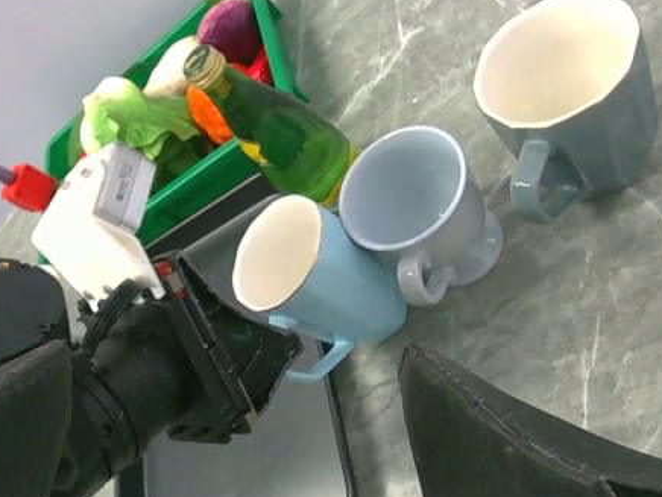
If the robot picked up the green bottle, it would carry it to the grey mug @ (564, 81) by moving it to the right in the frame.
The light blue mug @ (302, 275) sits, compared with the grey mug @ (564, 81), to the left in the photo.
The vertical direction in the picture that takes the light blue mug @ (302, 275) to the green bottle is up.
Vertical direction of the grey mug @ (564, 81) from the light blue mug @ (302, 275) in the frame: up
